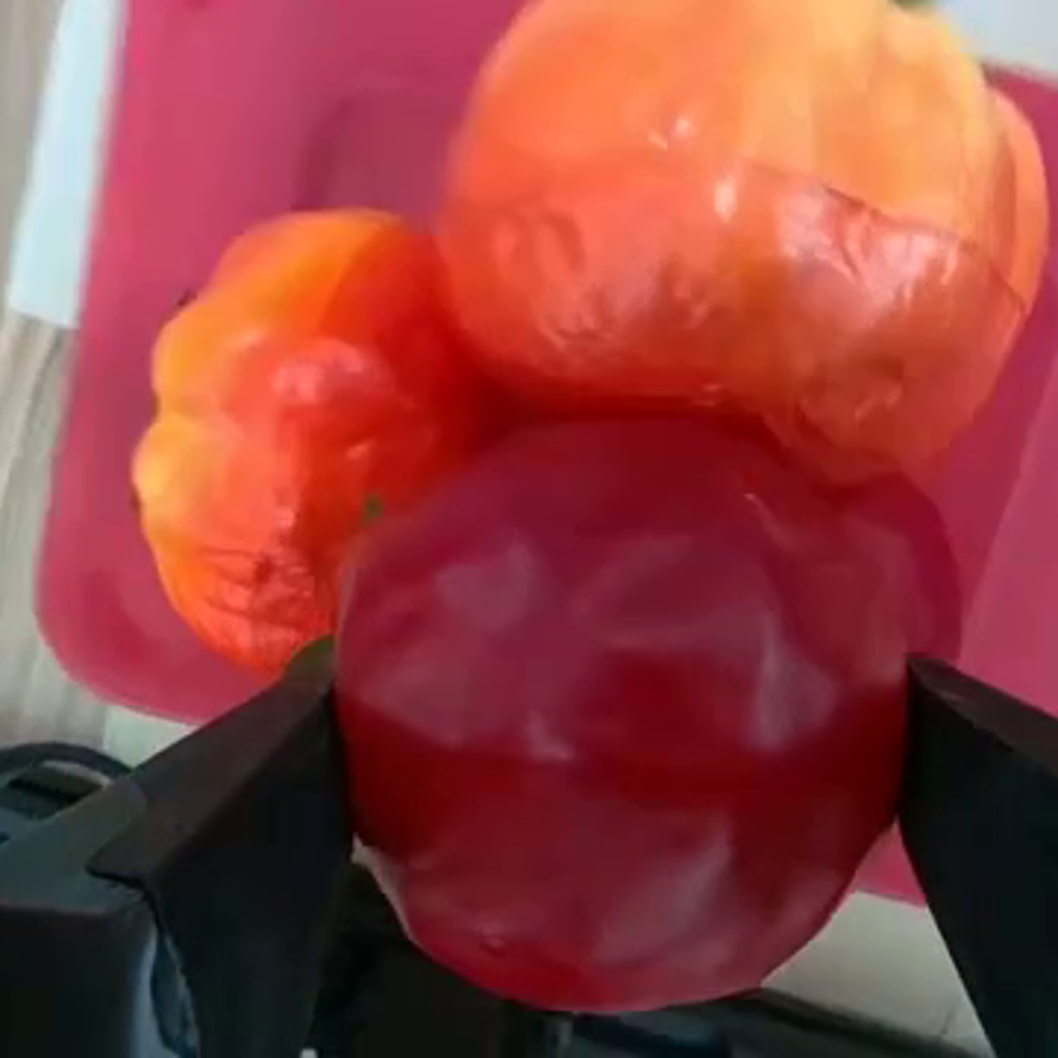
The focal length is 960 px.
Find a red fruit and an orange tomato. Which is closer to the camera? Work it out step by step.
Red fruit: pixel (633, 627), depth ~ 8.6 cm
Orange tomato: pixel (312, 377), depth ~ 13.6 cm
Comparison: 8.6 < 13.6
Closer to the camera: red fruit
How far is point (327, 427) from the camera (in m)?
0.137
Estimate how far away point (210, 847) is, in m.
0.065
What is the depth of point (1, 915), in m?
0.044
